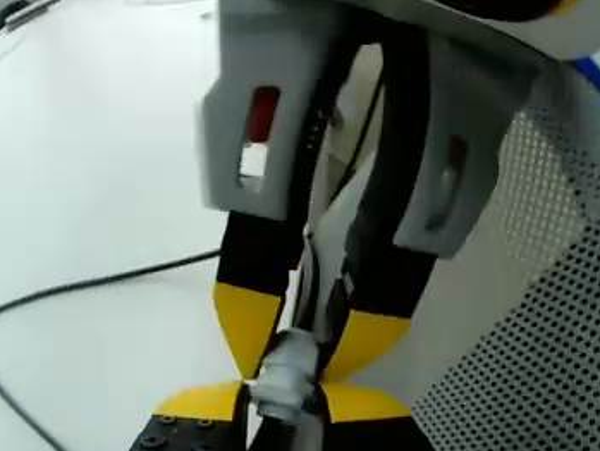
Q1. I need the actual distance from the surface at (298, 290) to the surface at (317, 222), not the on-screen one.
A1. 0.067 meters

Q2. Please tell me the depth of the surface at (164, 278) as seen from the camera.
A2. 0.293 meters

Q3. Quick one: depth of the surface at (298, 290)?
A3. 0.293 meters

